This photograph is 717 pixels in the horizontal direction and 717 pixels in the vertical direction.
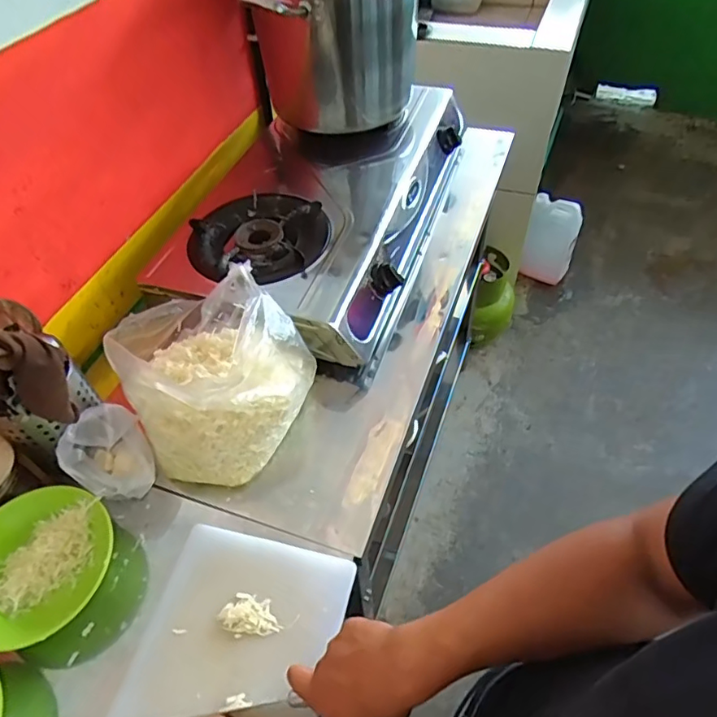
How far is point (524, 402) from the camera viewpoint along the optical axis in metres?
1.66

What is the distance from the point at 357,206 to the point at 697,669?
3.058 ft

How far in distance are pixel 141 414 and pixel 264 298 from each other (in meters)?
0.21

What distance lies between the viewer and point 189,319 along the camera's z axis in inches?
28.35

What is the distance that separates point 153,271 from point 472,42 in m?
0.99

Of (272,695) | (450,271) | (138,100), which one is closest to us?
(272,695)

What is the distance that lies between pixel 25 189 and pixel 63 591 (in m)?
0.49

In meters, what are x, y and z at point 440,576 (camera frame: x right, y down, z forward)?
(0.206, 0.549, 1.348)

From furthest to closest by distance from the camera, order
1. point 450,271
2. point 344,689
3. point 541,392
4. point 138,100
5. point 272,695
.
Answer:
point 541,392 → point 450,271 → point 138,100 → point 272,695 → point 344,689

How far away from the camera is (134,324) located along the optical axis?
0.65m

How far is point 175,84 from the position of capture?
88.2 cm

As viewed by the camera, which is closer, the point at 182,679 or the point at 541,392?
the point at 182,679

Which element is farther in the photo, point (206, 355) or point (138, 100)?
point (138, 100)

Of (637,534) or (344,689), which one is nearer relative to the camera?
(637,534)

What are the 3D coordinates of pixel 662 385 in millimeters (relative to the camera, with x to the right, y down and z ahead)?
(930, 83, 1640)

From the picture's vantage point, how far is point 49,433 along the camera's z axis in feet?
2.13

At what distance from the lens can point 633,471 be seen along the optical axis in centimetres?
148.6

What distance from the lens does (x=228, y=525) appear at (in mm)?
662

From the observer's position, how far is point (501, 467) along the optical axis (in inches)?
60.27

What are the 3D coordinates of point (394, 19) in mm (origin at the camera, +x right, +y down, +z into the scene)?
(57, -536, 846)

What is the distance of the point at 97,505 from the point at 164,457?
9.1 cm

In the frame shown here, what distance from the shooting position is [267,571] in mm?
619

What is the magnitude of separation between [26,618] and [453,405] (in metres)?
1.27
